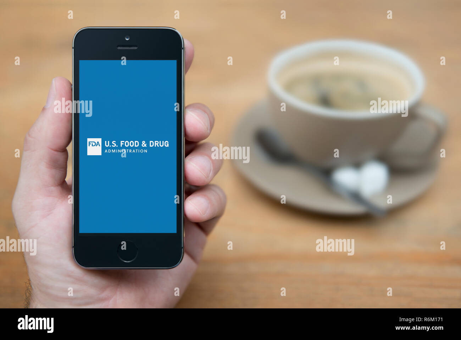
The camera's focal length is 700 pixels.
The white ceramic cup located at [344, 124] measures 12 cm across.
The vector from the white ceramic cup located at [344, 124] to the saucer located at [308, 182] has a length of 5 cm.
